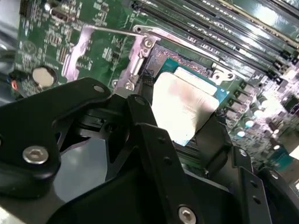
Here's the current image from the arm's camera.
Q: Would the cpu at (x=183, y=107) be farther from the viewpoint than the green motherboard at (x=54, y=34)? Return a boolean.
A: false
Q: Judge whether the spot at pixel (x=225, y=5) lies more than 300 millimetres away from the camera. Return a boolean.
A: false
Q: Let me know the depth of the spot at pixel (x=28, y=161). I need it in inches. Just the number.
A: 2.3
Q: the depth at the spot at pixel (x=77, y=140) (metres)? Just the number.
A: 0.102
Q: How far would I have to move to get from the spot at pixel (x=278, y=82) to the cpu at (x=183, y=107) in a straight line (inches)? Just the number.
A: 4.2
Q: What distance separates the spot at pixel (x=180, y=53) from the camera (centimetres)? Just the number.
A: 20.5
